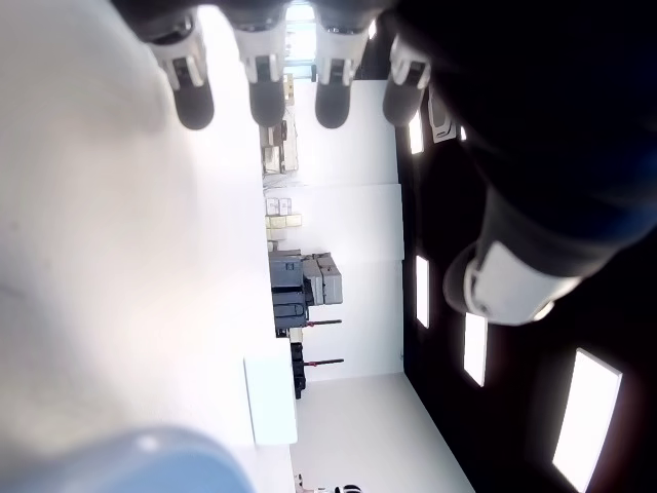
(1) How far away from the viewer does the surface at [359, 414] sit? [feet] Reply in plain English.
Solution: Looking through the camera, the surface at [359, 414] is about 12.4 ft away.
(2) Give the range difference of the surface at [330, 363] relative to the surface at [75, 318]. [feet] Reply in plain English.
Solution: With the surface at [75, 318] set to zero depth, the surface at [330, 363] sits at 14.0 ft.
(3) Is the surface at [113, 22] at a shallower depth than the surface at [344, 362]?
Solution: Yes
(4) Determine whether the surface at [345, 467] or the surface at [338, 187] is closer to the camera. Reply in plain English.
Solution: Depth-wise, of the surface at [345, 467] and the surface at [338, 187], the nearer is the surface at [345, 467].
